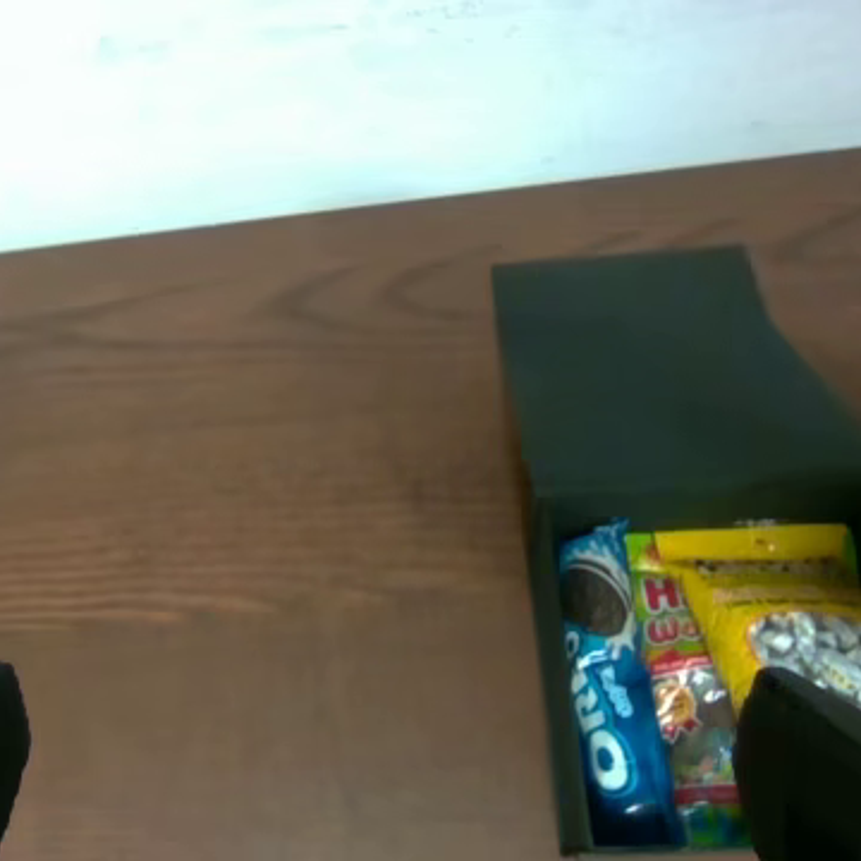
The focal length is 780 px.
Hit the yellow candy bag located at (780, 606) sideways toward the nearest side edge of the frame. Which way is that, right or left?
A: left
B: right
B
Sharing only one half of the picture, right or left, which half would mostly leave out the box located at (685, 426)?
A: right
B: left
B
